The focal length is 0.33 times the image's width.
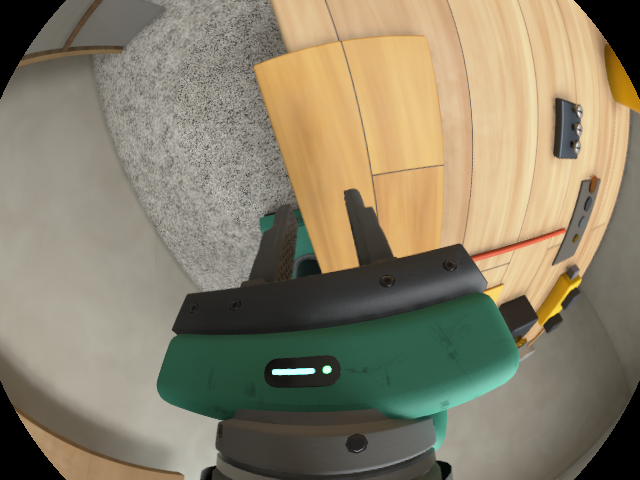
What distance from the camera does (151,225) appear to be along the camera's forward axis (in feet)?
3.962

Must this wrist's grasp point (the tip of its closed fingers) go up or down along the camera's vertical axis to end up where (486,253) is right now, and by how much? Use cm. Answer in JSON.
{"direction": "down", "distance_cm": 4.6}

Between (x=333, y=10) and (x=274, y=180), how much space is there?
95.7cm

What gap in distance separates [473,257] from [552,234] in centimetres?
23.4

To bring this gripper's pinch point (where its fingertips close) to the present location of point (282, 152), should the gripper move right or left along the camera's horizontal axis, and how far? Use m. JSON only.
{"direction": "left", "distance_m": 0.039}

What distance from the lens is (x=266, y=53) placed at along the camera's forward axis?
659mm

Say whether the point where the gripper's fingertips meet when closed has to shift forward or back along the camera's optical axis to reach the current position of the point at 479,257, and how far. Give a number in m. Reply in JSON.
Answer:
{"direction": "forward", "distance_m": 0.131}

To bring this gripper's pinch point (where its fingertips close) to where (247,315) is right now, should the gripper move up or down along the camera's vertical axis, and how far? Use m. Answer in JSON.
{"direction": "down", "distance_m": 0.047}

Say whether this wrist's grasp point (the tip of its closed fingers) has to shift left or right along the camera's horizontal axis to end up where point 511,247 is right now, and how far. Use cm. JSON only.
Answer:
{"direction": "right", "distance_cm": 34.5}

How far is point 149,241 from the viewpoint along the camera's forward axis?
1173 mm

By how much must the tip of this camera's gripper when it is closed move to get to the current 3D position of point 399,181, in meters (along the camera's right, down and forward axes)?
(0.090, -0.043, 0.069)

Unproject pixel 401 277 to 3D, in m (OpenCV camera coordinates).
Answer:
(0.024, 0.011, 0.058)

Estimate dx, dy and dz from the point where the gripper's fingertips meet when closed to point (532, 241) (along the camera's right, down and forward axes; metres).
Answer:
(0.407, 0.026, 0.105)

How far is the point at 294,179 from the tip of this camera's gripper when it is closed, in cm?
9.1

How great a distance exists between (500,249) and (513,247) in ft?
0.111

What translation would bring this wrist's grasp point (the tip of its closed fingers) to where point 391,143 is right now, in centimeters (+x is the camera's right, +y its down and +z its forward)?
(7.5, -7.8, 4.4)

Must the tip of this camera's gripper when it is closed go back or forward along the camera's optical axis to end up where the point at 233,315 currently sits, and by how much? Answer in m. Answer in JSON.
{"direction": "back", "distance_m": 0.088}

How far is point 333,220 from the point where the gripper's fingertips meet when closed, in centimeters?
10.5

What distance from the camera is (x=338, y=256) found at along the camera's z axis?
28.7 cm

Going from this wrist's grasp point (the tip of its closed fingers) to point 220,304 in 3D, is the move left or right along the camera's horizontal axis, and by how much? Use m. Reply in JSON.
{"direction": "left", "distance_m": 0.036}
